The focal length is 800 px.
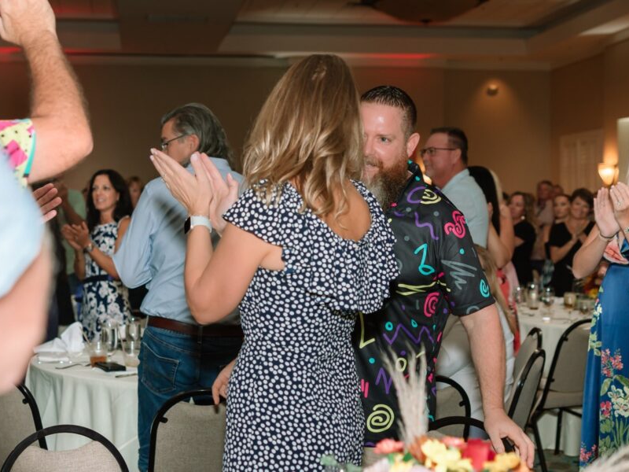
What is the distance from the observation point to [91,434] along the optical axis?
89.9 inches

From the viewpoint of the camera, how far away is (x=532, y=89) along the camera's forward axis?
15.2 m

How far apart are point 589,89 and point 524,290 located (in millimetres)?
8637

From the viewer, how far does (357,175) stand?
1.85m

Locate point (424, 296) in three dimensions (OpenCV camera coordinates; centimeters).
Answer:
(32, 18, 234)

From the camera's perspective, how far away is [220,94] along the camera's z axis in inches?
570

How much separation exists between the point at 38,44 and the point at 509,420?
4.76 feet

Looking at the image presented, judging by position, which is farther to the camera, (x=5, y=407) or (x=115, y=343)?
(x=115, y=343)

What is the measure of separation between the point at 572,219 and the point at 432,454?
27.2ft

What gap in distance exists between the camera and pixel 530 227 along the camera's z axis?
8.57m

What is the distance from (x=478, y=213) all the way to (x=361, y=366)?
2.78m

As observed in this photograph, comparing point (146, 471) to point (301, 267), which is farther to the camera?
point (146, 471)

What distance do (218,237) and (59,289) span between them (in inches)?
136

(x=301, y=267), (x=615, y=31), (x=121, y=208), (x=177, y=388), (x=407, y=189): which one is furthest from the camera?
(x=615, y=31)

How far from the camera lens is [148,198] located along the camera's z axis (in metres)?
3.27

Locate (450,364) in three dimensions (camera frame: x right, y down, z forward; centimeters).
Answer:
(58, 55, 341)

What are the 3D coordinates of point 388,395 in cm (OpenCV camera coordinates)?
(21, 46, 232)

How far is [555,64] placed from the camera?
14.8 meters

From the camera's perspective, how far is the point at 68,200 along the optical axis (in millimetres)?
7359

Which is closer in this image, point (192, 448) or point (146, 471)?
point (192, 448)

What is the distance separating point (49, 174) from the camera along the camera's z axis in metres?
0.90

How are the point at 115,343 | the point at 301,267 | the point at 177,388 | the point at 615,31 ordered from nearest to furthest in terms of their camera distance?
the point at 301,267, the point at 177,388, the point at 115,343, the point at 615,31

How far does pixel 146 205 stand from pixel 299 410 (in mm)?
1725
